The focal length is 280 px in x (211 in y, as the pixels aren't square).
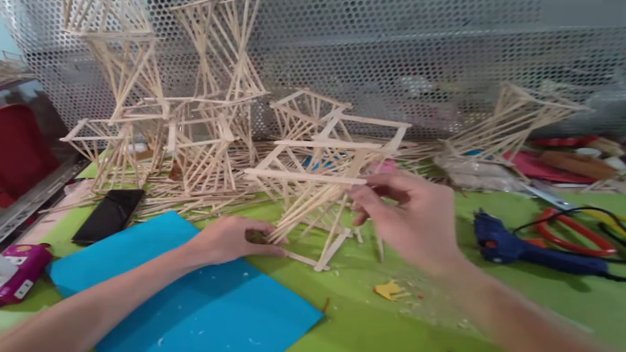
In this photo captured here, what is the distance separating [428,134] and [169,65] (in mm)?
593

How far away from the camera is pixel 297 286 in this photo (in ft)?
1.086

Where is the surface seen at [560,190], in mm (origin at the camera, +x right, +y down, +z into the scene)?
(393, 44, 637)

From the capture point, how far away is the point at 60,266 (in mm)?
274

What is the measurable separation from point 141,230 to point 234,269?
0.162 m

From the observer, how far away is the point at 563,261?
0.435 m

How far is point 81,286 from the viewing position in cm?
25.5

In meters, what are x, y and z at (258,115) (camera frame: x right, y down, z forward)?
(-0.132, -0.188, 0.696)

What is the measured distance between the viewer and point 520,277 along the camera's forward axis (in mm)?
418

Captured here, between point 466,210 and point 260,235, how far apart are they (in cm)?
34.0

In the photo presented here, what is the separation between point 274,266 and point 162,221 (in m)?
0.195

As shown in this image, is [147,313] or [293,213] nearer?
[147,313]

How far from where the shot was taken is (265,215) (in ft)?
1.475

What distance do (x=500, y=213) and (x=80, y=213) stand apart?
687 millimetres

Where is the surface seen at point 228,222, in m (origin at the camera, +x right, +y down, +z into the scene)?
(-0.101, 0.075, 0.331)

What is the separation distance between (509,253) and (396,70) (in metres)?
0.584

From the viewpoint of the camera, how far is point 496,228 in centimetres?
47.2

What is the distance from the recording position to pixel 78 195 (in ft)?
1.410

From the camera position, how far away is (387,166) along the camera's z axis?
0.664 m
